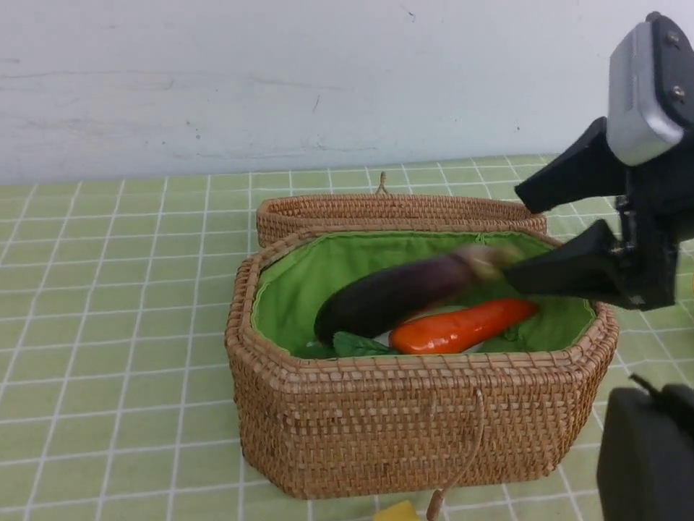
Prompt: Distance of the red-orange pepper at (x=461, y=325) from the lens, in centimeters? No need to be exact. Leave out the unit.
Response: 51

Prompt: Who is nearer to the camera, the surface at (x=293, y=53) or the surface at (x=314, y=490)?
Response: surface at (x=314, y=490)

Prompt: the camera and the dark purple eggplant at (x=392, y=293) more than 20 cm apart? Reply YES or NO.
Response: YES

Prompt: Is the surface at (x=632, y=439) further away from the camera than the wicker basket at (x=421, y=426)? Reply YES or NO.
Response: NO

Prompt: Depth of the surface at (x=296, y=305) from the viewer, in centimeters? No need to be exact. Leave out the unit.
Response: 53

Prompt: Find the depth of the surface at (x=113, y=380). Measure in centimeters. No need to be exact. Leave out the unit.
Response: 57

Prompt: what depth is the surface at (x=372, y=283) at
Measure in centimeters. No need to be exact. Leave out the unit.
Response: 50

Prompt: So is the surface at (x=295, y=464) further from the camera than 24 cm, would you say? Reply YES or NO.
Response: YES

